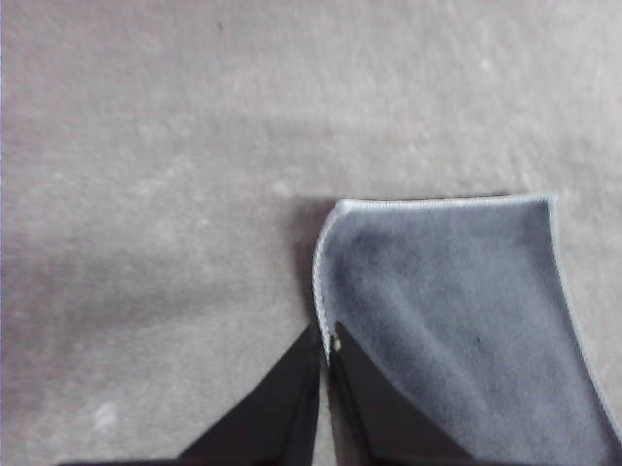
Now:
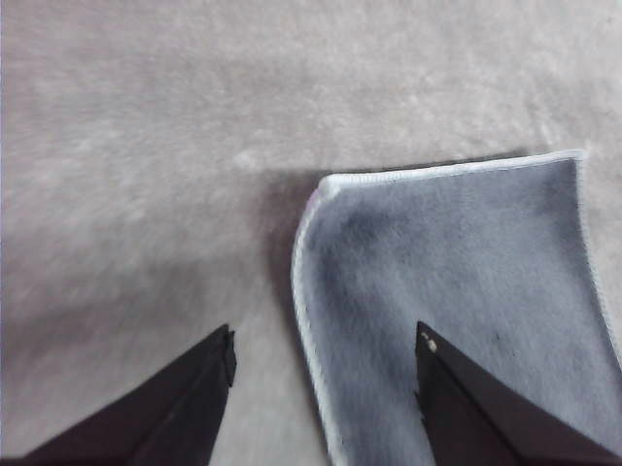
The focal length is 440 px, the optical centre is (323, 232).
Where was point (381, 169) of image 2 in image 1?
[384, 199]
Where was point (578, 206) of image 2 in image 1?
[552, 241]
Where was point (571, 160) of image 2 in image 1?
[545, 202]
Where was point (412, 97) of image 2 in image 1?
[411, 147]
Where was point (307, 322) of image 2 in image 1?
[323, 309]
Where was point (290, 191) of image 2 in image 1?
[313, 212]
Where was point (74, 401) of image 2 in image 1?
[157, 346]
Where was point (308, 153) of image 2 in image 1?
[327, 185]
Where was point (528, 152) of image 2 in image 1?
[509, 194]
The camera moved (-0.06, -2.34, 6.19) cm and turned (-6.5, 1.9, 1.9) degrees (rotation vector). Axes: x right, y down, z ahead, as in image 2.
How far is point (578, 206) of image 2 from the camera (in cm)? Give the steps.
In image 1: (552, 241)
Lens distortion: small
Corrected for the turn = (552, 241) rotated by (6.5, -1.9, -1.9) degrees = (534, 184)
Parallax in x = 534 − 578 = -44 px
Pixels from centre = 534 − 323 = 211 px
Depth = (focal length × move right − pixels from centre × move ahead) / parallax = (440 × (-0.06) − 211 × 6.19) / (-44) = (-26.4 − 1306.09) / (-44) = -1332.49 / (-44) = 30.3 cm
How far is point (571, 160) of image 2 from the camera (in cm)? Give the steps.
In image 1: (545, 202)
Lens distortion: small
Corrected for the turn = (545, 202) rotated by (6.5, -1.9, -1.9) degrees = (528, 145)
Parallax in x = 528 − 571 = -43 px
Pixels from centre = 528 − 323 = 205 px
Depth = (focal length × move right − pixels from centre × move ahead) / parallax = (440 × (-0.06) − 205 × 6.19) / (-43) = (-26.4 − 1268.95) / (-43) = -1295.35 / (-43) = 30.1 cm
